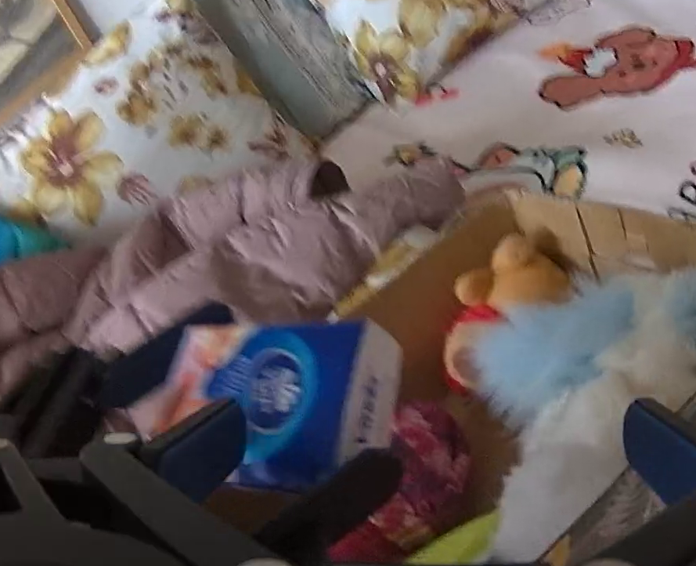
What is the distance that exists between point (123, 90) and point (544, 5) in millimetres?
786

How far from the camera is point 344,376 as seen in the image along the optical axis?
0.451ft

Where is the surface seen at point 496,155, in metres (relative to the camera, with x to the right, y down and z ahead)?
(0.195, -0.170, 0.748)

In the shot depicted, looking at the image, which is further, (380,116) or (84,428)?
(380,116)

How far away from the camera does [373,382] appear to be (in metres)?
0.14

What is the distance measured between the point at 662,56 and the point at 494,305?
2.188 feet

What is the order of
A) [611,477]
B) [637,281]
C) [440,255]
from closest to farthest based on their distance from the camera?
1. [611,477]
2. [637,281]
3. [440,255]

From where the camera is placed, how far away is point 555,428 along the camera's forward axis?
0.24m

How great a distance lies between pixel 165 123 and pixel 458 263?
59.0 centimetres

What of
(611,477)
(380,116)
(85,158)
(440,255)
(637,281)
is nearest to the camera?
(611,477)

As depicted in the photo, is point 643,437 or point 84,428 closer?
point 643,437

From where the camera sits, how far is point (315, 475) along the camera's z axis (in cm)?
13.0

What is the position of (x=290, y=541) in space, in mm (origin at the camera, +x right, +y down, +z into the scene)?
(-14, 55, 116)

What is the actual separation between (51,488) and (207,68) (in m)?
0.85

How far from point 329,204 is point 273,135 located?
1.255 ft

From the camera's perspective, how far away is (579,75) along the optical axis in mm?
802

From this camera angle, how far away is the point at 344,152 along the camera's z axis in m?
0.92

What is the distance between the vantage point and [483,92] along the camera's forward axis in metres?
0.87

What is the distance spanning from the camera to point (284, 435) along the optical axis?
0.14 m

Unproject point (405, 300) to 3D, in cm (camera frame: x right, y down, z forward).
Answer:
(3.4, 1.0, 34.2)

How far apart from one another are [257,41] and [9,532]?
1020mm

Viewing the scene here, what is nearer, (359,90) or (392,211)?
(392,211)

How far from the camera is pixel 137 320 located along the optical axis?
523 mm
